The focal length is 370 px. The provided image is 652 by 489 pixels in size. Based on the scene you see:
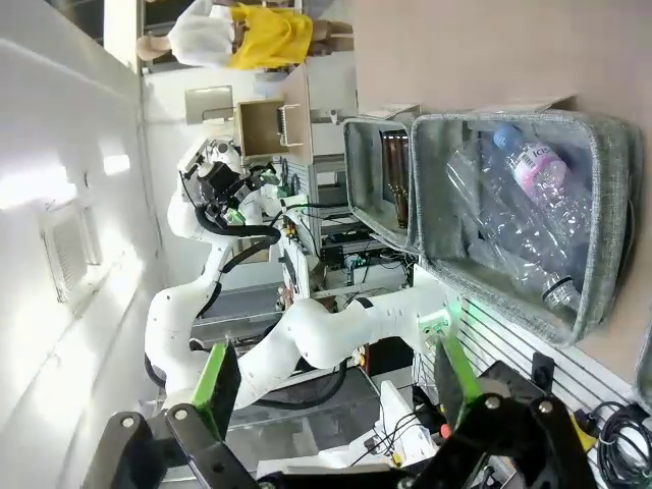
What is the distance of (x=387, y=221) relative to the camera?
0.783 m

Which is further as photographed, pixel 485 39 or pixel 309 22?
pixel 309 22

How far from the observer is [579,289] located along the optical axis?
0.352m

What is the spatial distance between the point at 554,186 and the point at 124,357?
140.02 inches

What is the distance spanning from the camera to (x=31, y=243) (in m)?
1.872

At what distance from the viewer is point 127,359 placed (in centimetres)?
304.6

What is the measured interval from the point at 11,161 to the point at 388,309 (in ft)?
7.990

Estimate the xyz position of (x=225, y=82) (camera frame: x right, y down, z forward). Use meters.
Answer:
(-1.435, -2.404, 4.769)

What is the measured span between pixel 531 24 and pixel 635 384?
40.0cm

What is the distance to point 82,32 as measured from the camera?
2.668 meters

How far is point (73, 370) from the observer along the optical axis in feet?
6.978

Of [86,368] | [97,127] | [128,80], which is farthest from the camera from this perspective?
[128,80]

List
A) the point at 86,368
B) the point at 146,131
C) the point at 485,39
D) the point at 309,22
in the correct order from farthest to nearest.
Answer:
the point at 146,131 > the point at 86,368 > the point at 309,22 > the point at 485,39

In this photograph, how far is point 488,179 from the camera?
485 millimetres

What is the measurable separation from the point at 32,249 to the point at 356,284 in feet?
7.321

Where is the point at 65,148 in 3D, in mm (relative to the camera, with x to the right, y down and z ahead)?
(-2156, -852, 2452)

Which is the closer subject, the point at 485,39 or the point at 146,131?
the point at 485,39

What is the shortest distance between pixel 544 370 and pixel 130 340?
3.565 meters

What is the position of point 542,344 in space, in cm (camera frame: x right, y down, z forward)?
(40.3, 17.5, 59.9)

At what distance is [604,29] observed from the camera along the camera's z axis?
0.244m

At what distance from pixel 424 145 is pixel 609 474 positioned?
0.608 m

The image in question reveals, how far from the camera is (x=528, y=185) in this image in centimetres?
39.8

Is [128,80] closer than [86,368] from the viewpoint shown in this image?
No
